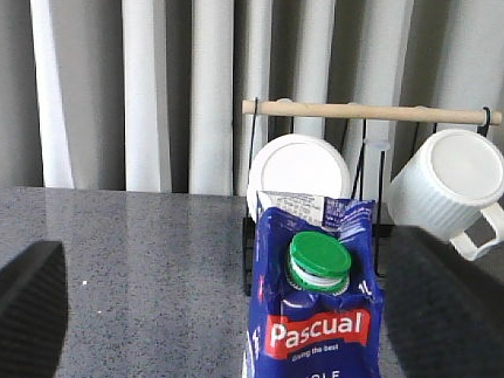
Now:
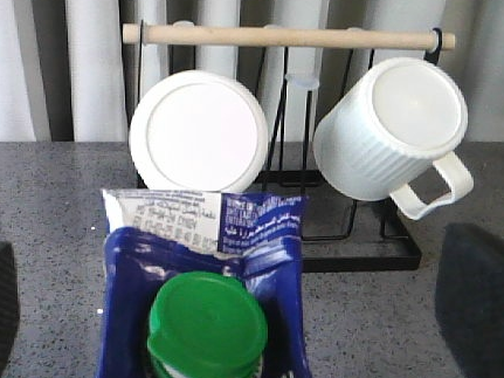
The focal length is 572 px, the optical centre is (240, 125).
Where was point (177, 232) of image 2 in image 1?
[299, 214]
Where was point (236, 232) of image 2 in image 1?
[332, 218]
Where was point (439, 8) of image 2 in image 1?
[495, 92]
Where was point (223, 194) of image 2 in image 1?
[325, 197]
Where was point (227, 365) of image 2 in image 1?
[330, 270]
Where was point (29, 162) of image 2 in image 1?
[158, 207]
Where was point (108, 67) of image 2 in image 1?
[221, 134]
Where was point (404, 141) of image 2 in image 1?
[456, 191]
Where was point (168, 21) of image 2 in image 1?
[271, 98]
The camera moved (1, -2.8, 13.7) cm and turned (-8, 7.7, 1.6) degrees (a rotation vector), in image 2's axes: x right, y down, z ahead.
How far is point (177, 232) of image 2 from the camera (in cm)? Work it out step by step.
In image 1: (299, 214)
Lens distortion: small
Without the rotation = (299, 214) rotated by (8, -7.7, -1.6) degrees = (223, 132)
Shift in y = 132 - 232 = -100 px
Pixels from centre = 132 - 125 = 7 px
Depth = (focal length * move down - pixels from centre * move ahead) / shift = (572 * (-2.8) - 7 * 13.7) / (-100) = (-1601.6 - 95.9) / (-100) = -1697.5 / (-100) = 17.0 cm
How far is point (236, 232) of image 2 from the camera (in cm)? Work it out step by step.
In image 1: (332, 218)
Lens distortion: small
Without the rotation = (332, 218) rotated by (8, -7.7, -1.6) degrees = (255, 135)
Shift in y = 135 - 232 = -97 px
Pixels from centre = 135 - 125 = 10 px
Depth = (focal length * move down - pixels from centre * move ahead) / shift = (572 * (-2.8) - 10 * 13.7) / (-97) = (-1601.6 - 137) / (-97) = -1738.6 / (-97) = 17.9 cm
